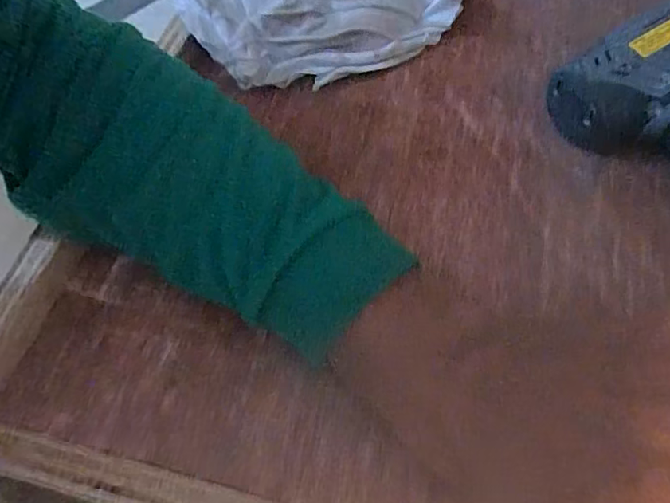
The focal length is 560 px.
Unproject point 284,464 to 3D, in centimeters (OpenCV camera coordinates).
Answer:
(-1.9, 9.0, 26.0)

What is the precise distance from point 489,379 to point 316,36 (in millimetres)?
237

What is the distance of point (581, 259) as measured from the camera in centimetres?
27.3

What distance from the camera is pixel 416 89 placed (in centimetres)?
33.5

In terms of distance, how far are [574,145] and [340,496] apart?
212 millimetres

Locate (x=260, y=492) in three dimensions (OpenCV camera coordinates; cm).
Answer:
(-2.9, 10.0, 25.7)

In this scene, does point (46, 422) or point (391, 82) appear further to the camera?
point (391, 82)

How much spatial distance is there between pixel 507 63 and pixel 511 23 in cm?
4.4

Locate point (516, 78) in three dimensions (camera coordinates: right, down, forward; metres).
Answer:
(0.115, -0.109, 0.333)

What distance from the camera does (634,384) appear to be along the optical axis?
0.18 m

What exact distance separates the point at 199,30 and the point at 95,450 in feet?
0.75

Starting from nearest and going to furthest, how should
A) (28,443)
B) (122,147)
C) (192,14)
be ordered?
(122,147)
(28,443)
(192,14)

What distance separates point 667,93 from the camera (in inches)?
10.30

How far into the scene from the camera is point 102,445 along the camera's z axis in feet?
0.92

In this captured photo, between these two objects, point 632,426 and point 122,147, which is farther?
point 122,147

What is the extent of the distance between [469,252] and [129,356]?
0.573 feet

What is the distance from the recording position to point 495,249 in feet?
0.93

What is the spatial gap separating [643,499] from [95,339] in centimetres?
25.3

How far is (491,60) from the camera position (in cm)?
34.3

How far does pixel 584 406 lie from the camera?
0.609 feet

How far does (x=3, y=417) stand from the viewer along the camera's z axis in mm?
294

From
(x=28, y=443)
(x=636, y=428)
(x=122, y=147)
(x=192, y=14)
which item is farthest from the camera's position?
(x=192, y=14)
